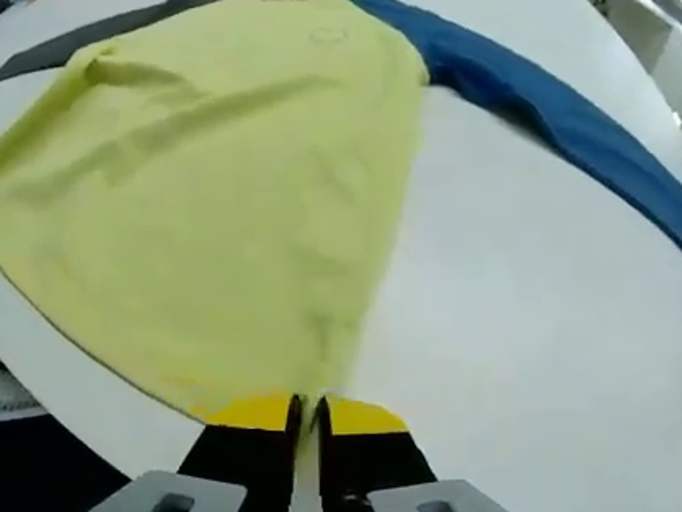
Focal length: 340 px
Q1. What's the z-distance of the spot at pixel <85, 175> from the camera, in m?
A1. The camera is 0.172 meters from the spot at pixel <85, 175>.

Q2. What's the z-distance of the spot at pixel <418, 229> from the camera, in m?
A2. The camera is 0.159 meters from the spot at pixel <418, 229>.

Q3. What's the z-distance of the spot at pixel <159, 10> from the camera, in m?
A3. The camera is 0.292 meters from the spot at pixel <159, 10>.

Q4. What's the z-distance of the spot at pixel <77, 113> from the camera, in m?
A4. The camera is 0.203 meters from the spot at pixel <77, 113>.

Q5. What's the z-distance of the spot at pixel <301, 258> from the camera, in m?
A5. The camera is 0.150 meters from the spot at pixel <301, 258>.

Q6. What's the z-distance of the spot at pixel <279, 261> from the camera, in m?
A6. The camera is 0.150 meters from the spot at pixel <279, 261>.

